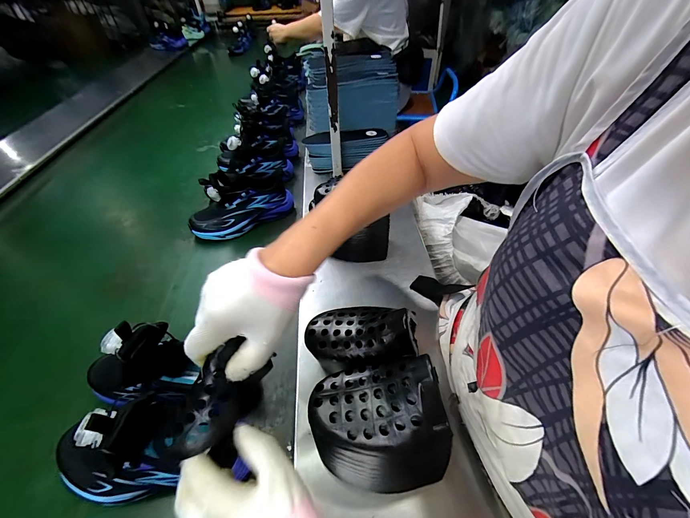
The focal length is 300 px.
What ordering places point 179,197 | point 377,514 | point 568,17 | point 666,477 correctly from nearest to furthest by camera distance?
point 666,477 → point 568,17 → point 377,514 → point 179,197

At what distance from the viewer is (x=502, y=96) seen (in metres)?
0.23

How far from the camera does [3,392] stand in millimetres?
413

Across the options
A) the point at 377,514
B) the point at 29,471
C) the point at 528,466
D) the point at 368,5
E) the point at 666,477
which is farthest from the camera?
the point at 368,5

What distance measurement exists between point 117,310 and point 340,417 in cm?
45.8

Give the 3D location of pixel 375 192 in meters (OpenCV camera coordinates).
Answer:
(0.031, -0.068, 0.303)

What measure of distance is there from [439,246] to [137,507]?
700 mm

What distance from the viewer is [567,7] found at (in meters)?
0.20

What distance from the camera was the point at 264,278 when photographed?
9.32 inches

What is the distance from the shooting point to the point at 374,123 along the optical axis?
0.78 m

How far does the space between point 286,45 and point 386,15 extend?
44.7 cm

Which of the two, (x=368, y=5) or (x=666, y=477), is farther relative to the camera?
(x=368, y=5)

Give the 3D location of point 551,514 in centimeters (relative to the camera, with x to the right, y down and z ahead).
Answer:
(14.8, 18.4, 21.3)

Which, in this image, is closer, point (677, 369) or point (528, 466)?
point (677, 369)

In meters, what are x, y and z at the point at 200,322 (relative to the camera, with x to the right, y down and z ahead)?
(-0.117, 0.051, 0.238)

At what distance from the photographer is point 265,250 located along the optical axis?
0.859 ft

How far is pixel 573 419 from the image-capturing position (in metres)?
0.18

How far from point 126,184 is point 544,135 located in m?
1.25

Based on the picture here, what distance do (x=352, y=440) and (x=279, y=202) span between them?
50.7cm

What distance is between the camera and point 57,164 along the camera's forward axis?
0.88 m

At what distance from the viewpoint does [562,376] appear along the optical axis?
0.618 feet

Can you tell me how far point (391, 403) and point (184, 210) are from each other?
65.5cm

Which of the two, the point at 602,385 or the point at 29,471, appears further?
the point at 29,471
